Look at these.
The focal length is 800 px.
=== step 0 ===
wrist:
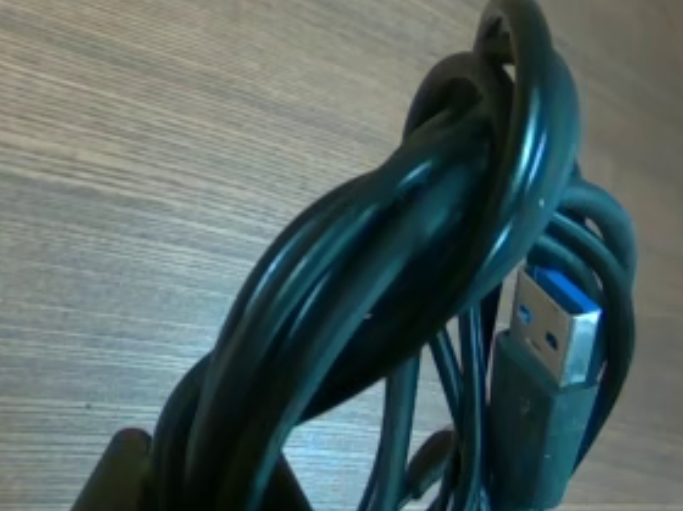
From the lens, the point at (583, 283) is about 12.3 cm away.
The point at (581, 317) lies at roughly 12.1 cm from the camera.
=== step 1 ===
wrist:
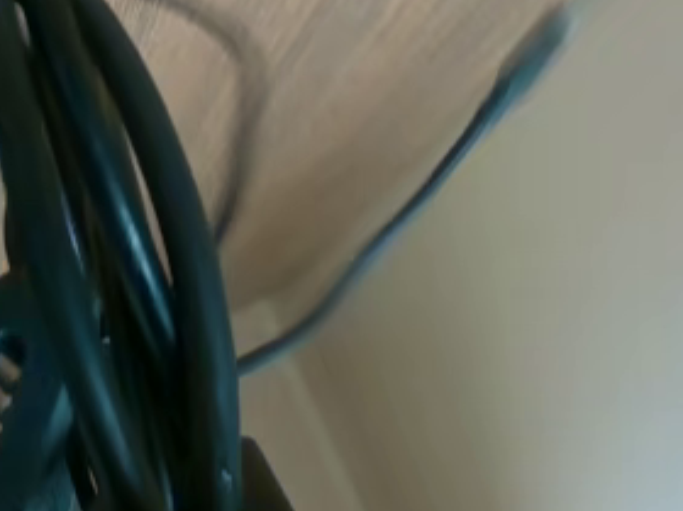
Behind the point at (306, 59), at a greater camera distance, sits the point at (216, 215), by 17.7 cm.
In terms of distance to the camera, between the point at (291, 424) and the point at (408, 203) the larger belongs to the point at (291, 424).
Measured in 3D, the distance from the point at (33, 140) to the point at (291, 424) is 97.6 cm.
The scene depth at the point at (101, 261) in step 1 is 8.1 cm.
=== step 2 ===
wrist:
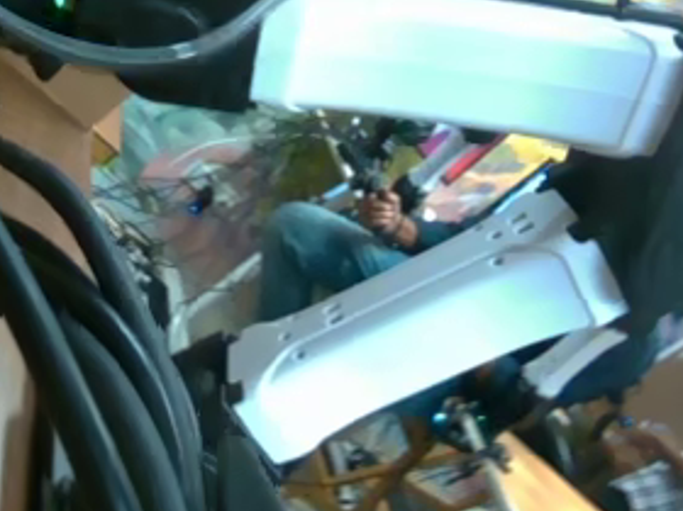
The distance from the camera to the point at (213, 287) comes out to 266.9 cm.
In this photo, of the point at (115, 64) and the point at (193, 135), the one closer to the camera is the point at (115, 64).
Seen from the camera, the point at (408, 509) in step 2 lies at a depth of 242.6 cm.
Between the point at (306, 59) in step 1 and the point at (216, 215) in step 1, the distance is 20.9 cm.
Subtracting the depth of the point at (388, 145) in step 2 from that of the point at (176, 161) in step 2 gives 42.1 cm.
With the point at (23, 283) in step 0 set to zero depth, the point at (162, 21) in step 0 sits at 4.4 cm.
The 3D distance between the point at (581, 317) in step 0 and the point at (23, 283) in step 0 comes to 21.0 cm.
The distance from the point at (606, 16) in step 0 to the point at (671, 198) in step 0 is 13.9 cm.
